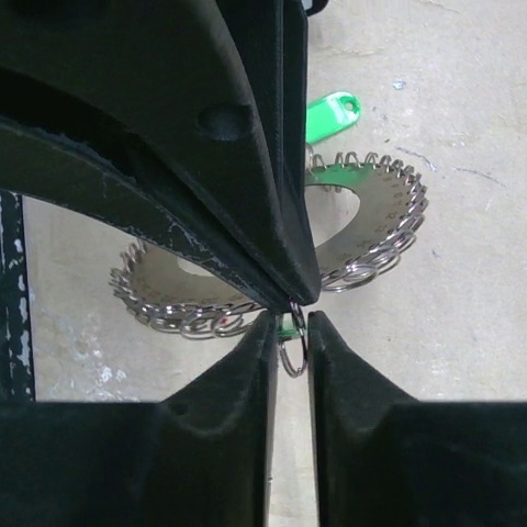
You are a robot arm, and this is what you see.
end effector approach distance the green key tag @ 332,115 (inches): 6.5
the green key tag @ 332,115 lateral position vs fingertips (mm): 22 right
